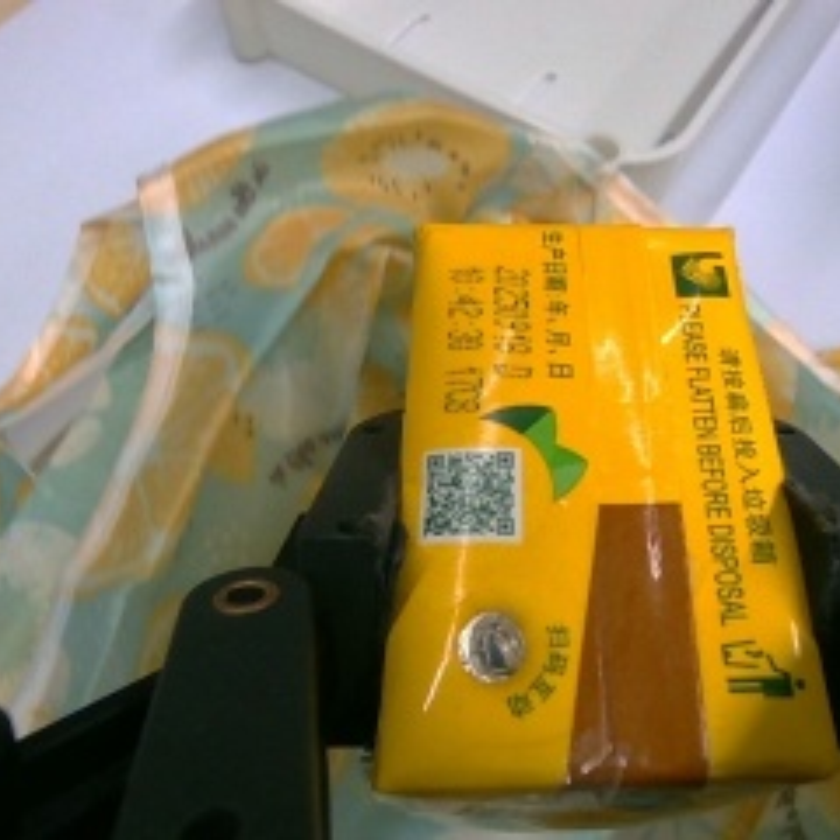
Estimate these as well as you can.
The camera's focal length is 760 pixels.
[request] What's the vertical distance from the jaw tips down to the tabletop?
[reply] Approx. 11.6 cm
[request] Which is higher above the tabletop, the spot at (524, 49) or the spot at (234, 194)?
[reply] The spot at (234, 194)
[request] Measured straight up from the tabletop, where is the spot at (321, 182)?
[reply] Approx. 8.6 cm
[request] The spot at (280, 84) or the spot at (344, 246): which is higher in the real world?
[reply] The spot at (344, 246)
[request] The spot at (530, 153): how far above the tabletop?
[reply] Approx. 7.8 cm
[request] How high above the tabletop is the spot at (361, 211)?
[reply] Approx. 8.5 cm
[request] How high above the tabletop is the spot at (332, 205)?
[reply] Approx. 8.7 cm
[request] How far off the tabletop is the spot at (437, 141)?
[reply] Approx. 8.3 cm
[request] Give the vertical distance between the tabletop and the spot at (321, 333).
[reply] Approx. 7.6 cm
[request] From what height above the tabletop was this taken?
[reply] Approx. 22.1 cm
